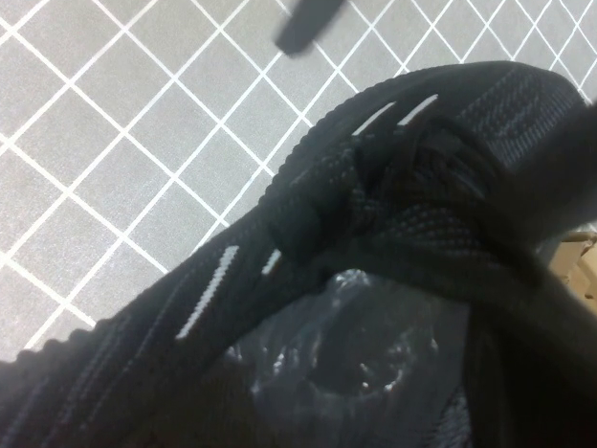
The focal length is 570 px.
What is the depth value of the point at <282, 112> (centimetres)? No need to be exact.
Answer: 40 centimetres.
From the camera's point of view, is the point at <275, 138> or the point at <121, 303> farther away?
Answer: The point at <275, 138> sits farther back.
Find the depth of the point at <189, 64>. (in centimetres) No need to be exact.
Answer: Maybe 37 centimetres.
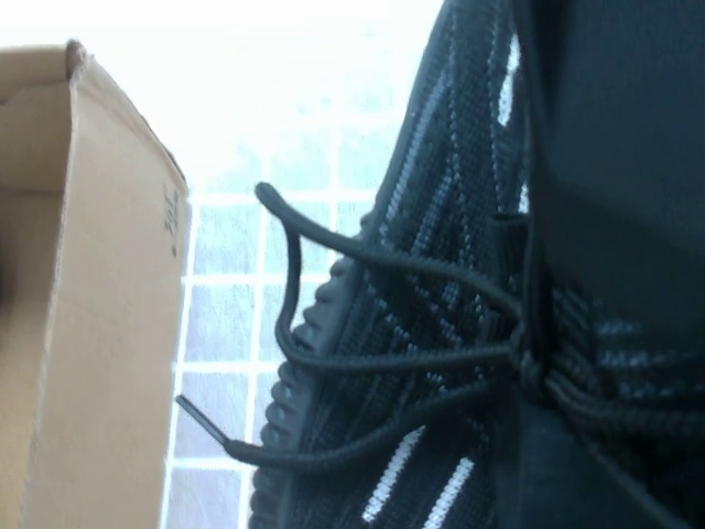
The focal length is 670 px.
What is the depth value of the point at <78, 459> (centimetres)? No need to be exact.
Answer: 25 centimetres.
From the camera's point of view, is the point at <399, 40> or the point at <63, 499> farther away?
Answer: The point at <399, 40> sits farther back.
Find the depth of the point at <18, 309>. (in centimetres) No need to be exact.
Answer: Maybe 37 centimetres.
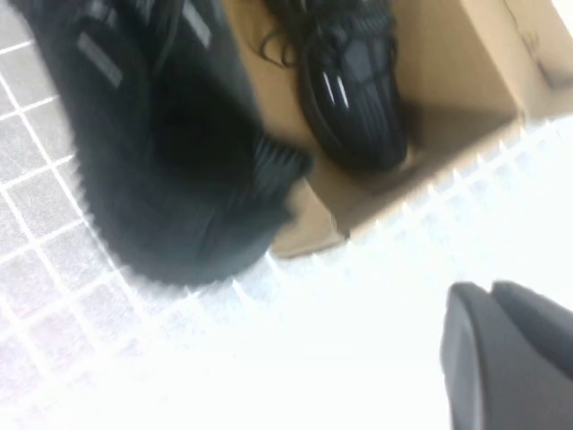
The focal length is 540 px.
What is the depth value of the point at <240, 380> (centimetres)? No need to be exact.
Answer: 45 centimetres.
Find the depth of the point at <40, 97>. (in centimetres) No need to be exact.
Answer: Maybe 43 centimetres.
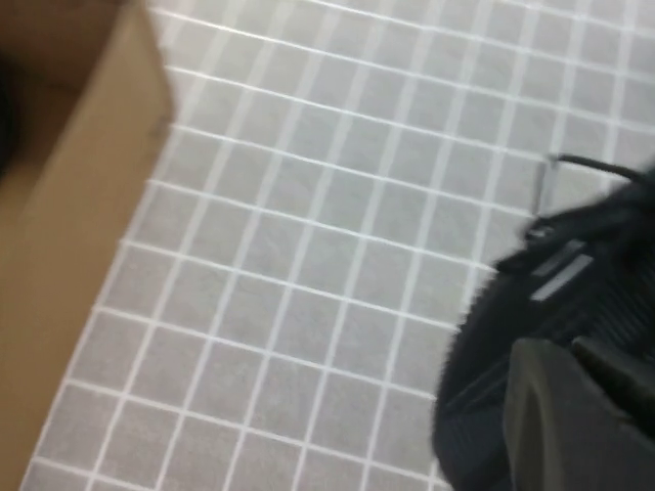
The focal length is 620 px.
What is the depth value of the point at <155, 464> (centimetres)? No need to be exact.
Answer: 38 centimetres.
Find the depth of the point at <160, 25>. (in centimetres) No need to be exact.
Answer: Maybe 50 centimetres.
